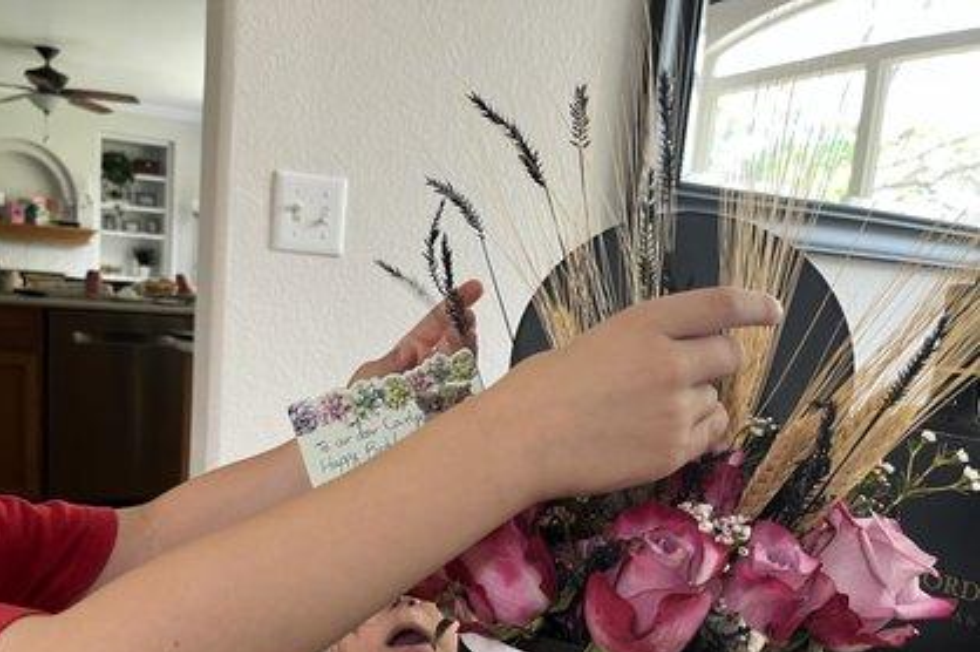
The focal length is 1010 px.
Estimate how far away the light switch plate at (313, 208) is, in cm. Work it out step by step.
Opposite edges: (309, 173), (309, 255)
Real span ≈ 10.8 cm
Apparent span = 255 − 173 = 82 px
Distance = focal length × real span ÷ apparent span = 1010 × 10.8 ÷ 82 = 133.0 cm
